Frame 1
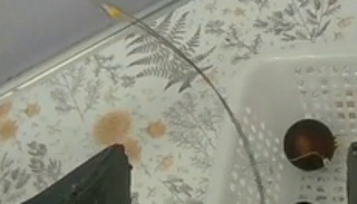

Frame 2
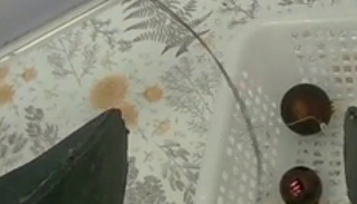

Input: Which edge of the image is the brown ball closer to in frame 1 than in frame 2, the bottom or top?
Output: bottom
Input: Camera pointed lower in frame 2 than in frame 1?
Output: yes
